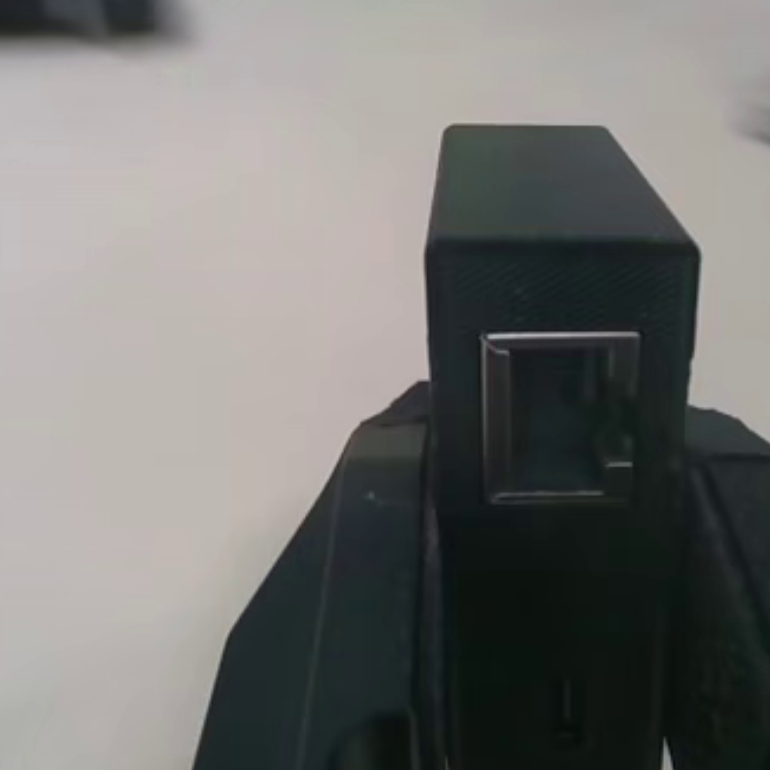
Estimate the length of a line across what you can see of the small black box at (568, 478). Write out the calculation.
Physical size ≈ 1.9 cm
Opposite edges: (432, 478), (681, 478)
Size in pixels = 681 − 432 = 249 px
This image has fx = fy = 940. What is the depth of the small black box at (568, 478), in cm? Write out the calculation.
Distance = focal length × physical size / size in pixels = 940 × 1.9 / 249 = 7.2 cm
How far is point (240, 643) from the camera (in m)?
0.06
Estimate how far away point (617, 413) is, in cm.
7.0
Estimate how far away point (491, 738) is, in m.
0.08
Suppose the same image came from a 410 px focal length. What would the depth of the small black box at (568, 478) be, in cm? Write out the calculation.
Distance = focal length × physical size / size in pixels = 410 × 1.9 / 249 = 3.1 cm
